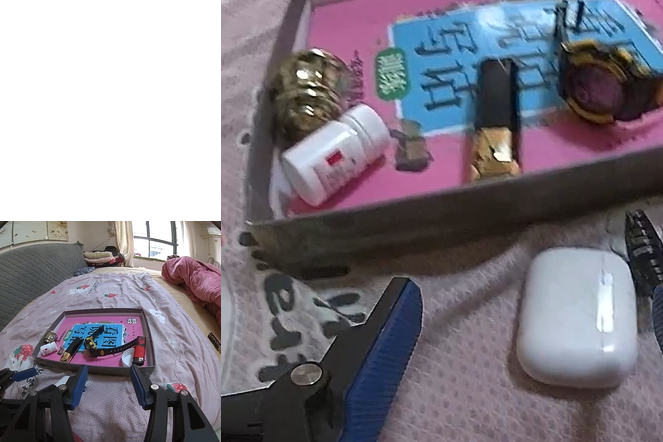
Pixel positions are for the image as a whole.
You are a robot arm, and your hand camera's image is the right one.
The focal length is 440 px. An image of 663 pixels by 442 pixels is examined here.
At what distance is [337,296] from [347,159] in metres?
0.058

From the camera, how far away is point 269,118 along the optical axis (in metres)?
0.208

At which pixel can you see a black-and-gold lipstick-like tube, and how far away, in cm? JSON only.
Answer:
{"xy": [494, 125], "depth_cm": 18.5}

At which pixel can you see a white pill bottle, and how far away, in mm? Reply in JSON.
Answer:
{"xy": [335, 162], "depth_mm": 184}

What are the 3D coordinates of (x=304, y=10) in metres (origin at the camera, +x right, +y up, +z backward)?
(-0.106, 0.145, -0.280)

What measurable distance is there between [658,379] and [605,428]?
0.092 feet

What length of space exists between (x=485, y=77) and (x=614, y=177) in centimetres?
8.1

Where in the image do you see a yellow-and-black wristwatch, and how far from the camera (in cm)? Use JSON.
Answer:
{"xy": [610, 83], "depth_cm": 18.2}

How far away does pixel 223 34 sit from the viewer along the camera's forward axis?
0.293m

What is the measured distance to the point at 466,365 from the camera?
16.0cm

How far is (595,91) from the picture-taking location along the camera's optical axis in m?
0.190

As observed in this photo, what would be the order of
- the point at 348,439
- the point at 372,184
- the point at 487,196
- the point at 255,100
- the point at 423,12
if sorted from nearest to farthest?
the point at 348,439
the point at 487,196
the point at 372,184
the point at 255,100
the point at 423,12

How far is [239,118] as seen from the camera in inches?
9.65

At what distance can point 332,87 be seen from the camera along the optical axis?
20.1 cm

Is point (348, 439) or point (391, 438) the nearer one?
point (348, 439)

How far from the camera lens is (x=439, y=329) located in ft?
0.552

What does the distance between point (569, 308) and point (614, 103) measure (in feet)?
0.325

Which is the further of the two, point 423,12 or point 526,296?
point 423,12

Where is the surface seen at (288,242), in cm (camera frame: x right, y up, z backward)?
(-6.2, -1.0, -17.0)

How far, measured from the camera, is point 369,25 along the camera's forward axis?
11.06 inches

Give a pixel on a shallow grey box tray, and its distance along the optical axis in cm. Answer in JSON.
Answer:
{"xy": [535, 203], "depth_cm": 17.3}
